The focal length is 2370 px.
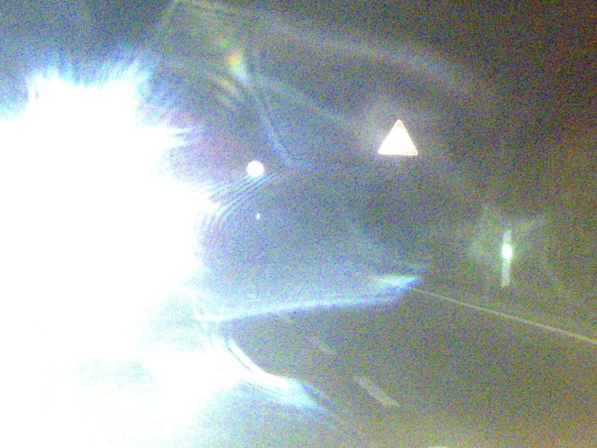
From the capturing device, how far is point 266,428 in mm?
16199

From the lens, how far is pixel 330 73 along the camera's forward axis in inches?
1981

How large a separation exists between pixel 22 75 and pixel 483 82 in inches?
785

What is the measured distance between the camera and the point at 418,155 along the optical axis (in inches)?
1984

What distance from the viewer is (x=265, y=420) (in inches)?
653

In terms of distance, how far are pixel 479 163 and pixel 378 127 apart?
7.49ft

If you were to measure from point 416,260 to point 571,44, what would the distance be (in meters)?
6.36

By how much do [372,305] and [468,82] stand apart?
5106mm

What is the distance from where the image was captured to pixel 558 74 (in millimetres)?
50128

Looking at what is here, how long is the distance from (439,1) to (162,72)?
62.8 ft

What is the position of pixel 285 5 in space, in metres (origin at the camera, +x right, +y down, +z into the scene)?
(-0.28, -4.59, 50.19)

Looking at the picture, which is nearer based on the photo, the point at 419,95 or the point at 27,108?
the point at 27,108

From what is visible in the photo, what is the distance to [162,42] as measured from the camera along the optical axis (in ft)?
105

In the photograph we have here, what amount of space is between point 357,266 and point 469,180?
9.81 feet

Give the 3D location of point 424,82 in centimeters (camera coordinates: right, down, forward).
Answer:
(267, -297, 5035)

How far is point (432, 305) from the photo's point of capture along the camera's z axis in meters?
50.4

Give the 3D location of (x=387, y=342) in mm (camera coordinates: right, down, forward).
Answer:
(1909, 2513, 50538)

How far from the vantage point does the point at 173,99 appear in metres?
32.1

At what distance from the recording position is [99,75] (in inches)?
1259

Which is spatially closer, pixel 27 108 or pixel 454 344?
pixel 27 108
